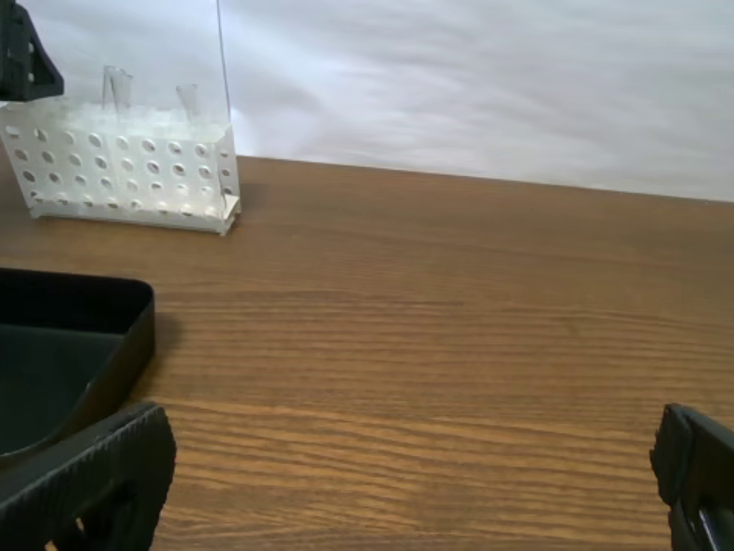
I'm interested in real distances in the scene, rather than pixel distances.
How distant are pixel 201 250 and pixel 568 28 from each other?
437 mm

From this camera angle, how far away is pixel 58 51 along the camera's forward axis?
579mm

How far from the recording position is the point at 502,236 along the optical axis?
19.80 inches

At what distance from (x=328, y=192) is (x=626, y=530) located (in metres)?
0.424

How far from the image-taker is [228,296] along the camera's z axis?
400mm

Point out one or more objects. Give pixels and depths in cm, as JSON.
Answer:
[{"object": "rack", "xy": [118, 161], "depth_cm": 44.5}, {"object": "tray", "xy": [17, 352], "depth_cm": 34.0}]

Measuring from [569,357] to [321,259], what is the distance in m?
0.224

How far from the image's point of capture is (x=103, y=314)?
0.347 meters

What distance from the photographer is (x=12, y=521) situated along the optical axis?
0.067m

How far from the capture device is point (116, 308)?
343 millimetres

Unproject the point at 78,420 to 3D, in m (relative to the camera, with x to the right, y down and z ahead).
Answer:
(-0.141, 0.071, 0.258)

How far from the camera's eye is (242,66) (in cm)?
57.0

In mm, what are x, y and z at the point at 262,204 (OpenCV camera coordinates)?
(-106, -73, 529)

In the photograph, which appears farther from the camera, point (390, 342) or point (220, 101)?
point (220, 101)

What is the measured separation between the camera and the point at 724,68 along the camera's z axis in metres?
0.521

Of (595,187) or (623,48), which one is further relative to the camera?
(595,187)

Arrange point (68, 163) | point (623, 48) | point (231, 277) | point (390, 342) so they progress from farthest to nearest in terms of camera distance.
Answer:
point (623, 48)
point (68, 163)
point (231, 277)
point (390, 342)

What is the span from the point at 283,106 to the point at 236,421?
15.91 inches
